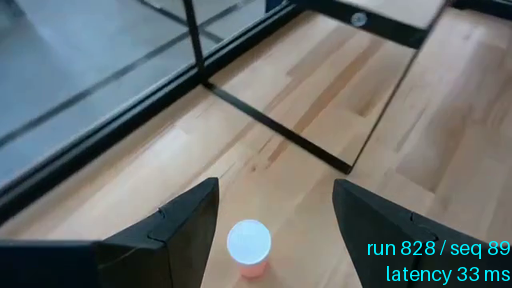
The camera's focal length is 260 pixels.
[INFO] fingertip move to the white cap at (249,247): Left 15 millimeters, down 50 millimeters, forward 23 millimeters
